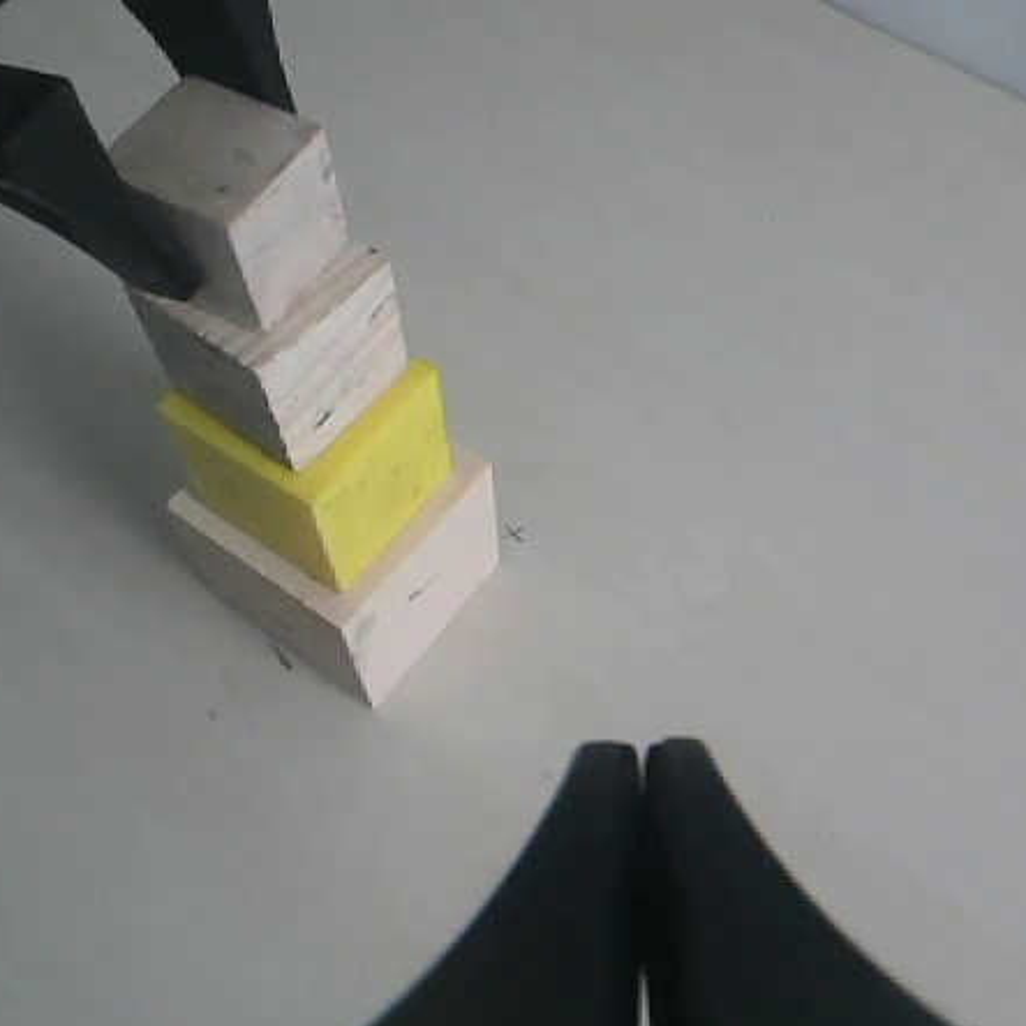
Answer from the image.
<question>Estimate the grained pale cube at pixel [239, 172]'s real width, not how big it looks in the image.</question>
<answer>approx. 43 millimeters</answer>
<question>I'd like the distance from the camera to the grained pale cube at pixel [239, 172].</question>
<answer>approx. 273 millimeters</answer>
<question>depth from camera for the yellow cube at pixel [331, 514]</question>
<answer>approx. 346 millimeters</answer>
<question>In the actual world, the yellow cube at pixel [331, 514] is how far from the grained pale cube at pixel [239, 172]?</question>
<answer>approx. 110 millimeters</answer>
